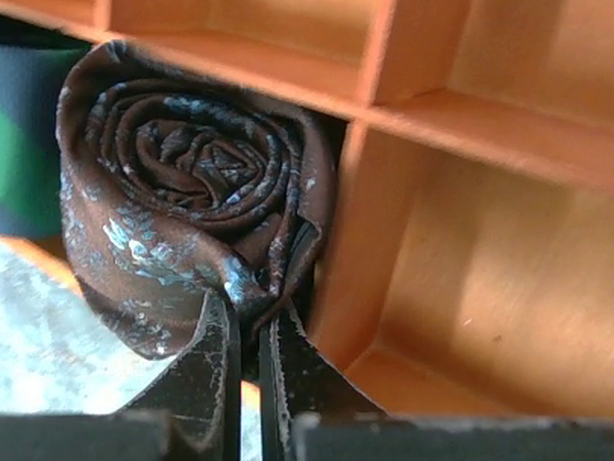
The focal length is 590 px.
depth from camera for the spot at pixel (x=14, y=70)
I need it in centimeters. 17 cm.
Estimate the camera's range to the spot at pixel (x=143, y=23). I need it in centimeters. 17 cm.
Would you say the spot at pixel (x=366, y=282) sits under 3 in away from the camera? No.
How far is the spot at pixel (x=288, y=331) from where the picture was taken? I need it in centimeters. 11 cm.
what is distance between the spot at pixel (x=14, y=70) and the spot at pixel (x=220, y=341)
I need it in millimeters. 112 mm.
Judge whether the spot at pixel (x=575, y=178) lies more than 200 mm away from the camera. No.
